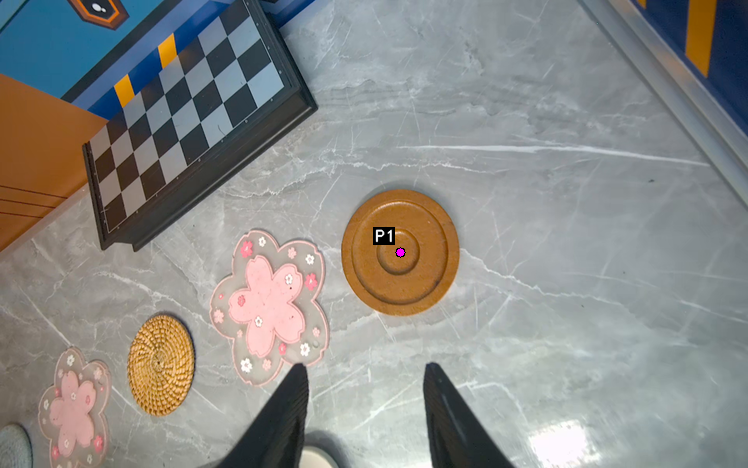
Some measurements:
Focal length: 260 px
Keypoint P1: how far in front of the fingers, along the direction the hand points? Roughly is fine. ~15 centimetres
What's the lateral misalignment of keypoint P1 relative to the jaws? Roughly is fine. 4 centimetres right
